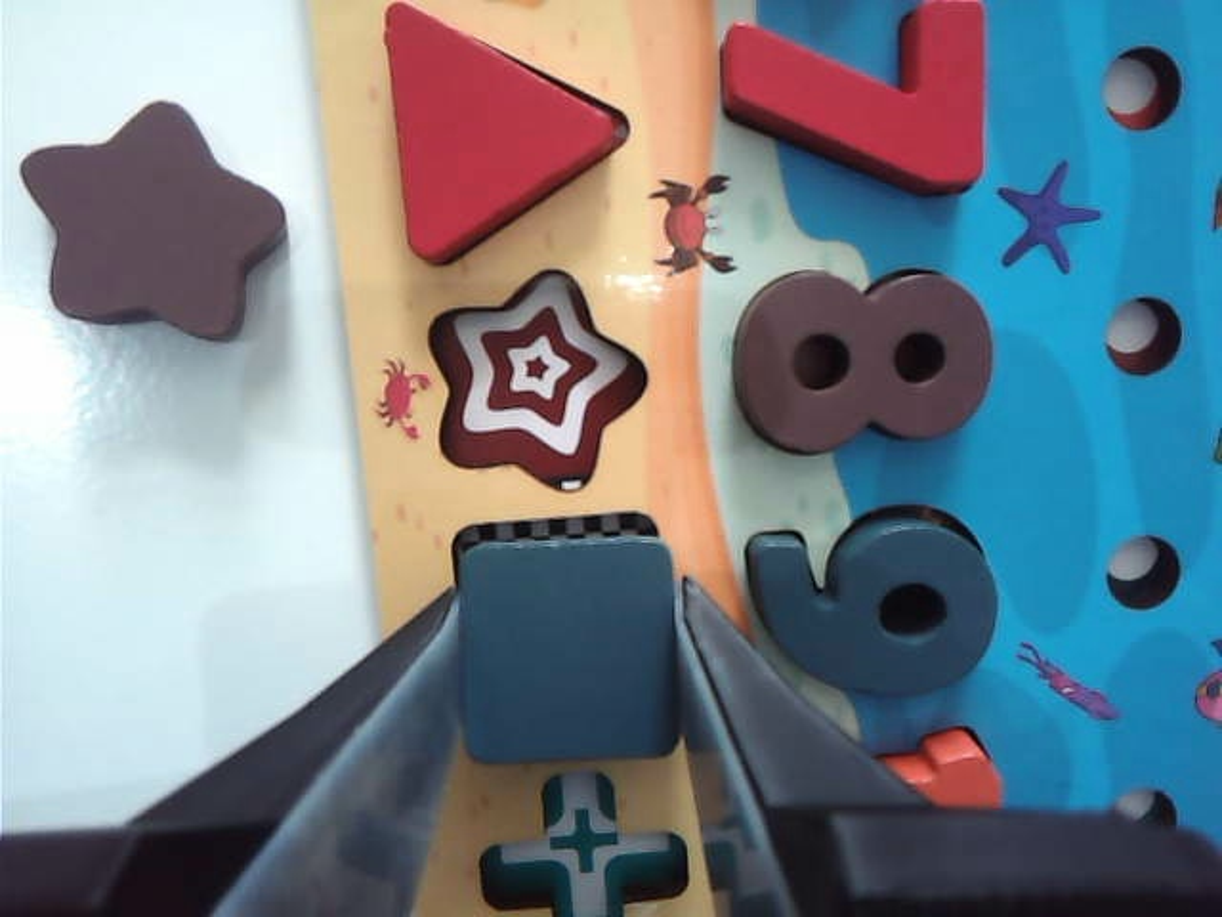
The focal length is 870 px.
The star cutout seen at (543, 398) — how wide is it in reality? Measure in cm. About 3.1 cm.
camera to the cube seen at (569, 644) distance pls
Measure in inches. I'd say 4.7 in.
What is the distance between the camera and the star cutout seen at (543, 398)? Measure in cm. 13.5 cm or so.
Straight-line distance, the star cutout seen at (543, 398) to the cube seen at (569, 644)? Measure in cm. That's roughly 3.8 cm.
